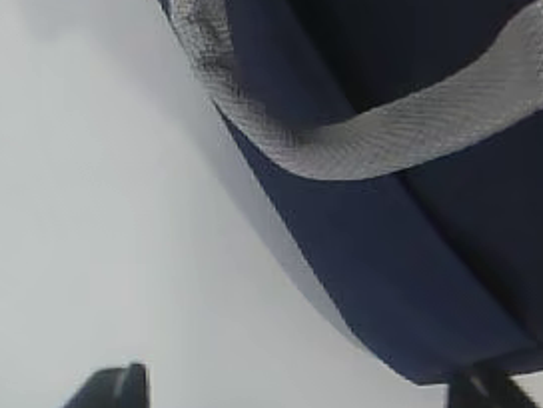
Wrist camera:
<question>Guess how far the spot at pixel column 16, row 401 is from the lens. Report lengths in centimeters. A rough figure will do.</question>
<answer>37</answer>
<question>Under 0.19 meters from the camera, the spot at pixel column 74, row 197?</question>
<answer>No.</answer>
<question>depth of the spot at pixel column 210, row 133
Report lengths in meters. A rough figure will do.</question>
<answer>0.40</answer>
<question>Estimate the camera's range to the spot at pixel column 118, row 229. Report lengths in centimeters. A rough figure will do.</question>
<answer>39</answer>
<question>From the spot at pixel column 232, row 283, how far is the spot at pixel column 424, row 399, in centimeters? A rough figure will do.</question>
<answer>9</answer>
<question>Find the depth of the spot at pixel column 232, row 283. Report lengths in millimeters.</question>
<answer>390</answer>
